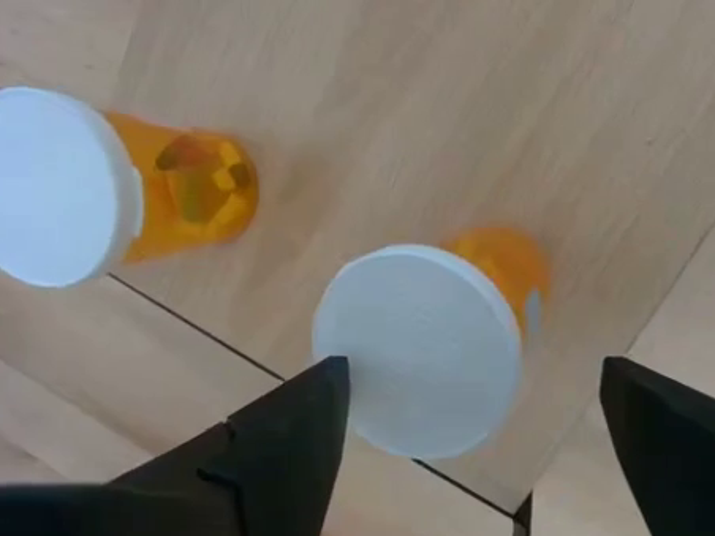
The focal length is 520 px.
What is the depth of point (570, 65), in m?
0.150
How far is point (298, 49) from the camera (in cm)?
16.5
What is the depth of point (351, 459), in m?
0.245
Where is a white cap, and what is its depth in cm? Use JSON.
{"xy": [48, 181], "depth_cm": 11.6}
